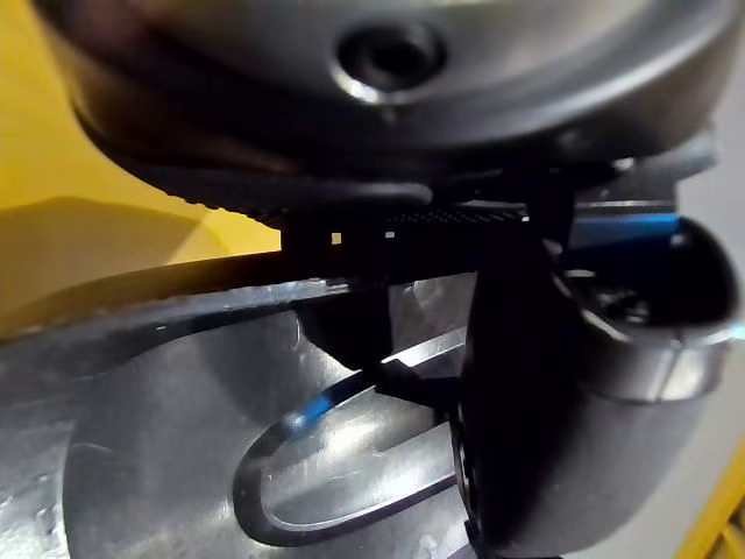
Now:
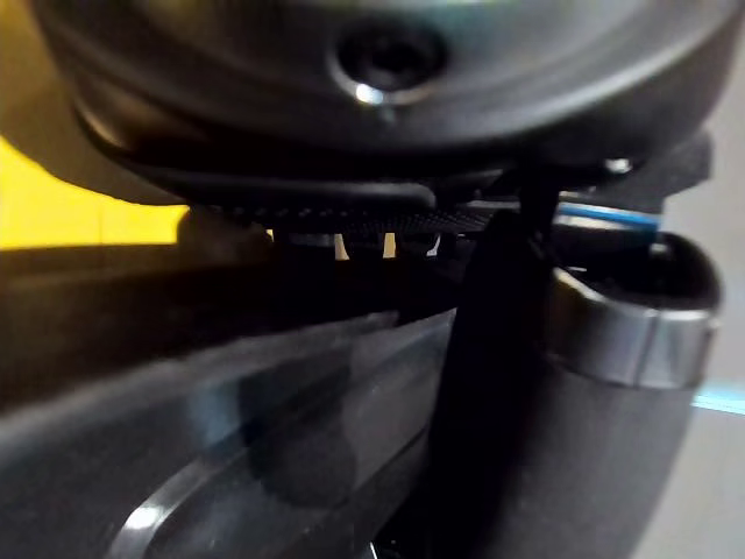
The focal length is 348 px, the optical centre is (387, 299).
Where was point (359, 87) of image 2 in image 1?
moved
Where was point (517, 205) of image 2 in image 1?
on the gripper
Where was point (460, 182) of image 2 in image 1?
on the gripper
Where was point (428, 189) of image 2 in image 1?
on the gripper
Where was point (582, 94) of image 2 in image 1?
on the gripper
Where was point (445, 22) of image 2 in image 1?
on the gripper
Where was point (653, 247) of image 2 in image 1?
on the gripper
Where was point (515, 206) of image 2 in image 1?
on the gripper
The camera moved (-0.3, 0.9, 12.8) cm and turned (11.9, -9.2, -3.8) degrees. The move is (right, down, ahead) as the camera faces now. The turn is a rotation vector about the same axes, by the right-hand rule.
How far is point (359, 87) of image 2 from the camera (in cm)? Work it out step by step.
Match in image 1: it moved, so can't triangulate
Depth ≈ 4.3 cm
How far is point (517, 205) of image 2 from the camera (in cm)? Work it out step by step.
Match in image 1: it moves with the camera, so can't triangulate
Depth ≈ 6.4 cm
